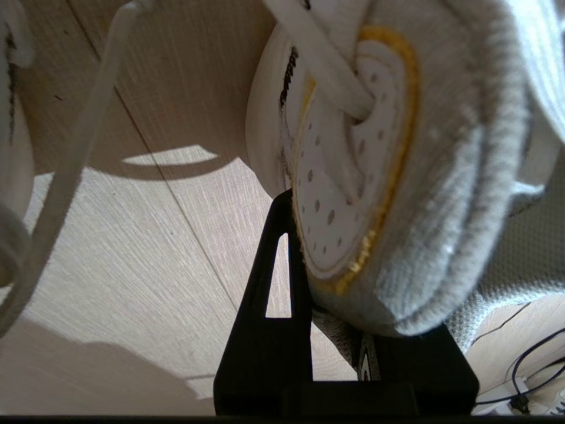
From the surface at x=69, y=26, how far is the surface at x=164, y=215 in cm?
9.5 cm
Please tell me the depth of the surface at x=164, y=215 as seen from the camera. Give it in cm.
19.9 cm
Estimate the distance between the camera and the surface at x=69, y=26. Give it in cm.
13.1 cm
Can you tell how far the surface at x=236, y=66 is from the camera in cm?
15.6 cm
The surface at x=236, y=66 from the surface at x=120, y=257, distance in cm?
12.2 cm
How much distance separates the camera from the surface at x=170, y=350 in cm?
30.1 cm
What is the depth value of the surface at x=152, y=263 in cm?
22.2 cm
